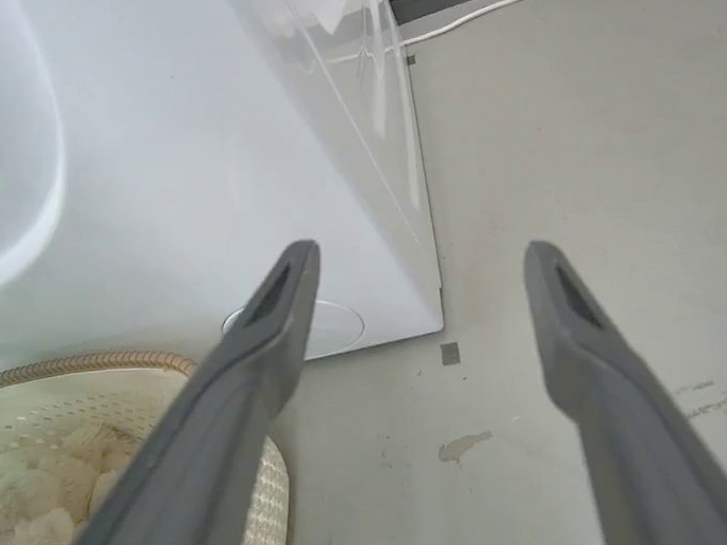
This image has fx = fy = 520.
depth order the surface at 697,179 vs the white washing machine seen at 156,116 - farther ... The surface at 697,179.
depth at the surface at 579,166 ... 21 in.
distance camera to the surface at 688,183 ... 18 in.
the surface at 279,13 distance from lens ... 9 in.
range to the surface at 343,39 ... 14 in.
